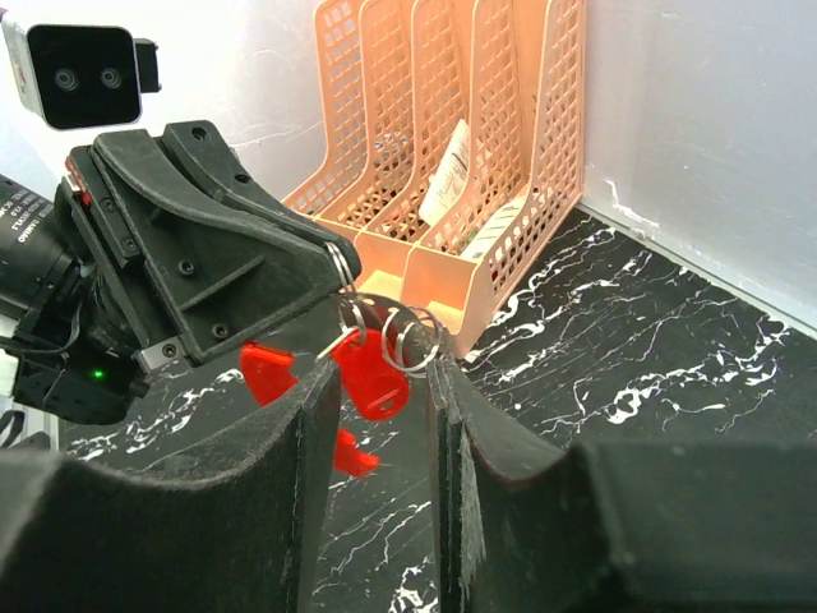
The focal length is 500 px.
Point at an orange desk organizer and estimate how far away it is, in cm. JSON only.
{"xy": [498, 64], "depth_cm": 57.5}
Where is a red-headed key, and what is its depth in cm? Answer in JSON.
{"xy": [378, 388], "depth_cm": 18.3}
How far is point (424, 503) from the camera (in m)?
0.442
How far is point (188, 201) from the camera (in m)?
0.191
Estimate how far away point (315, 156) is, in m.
0.807
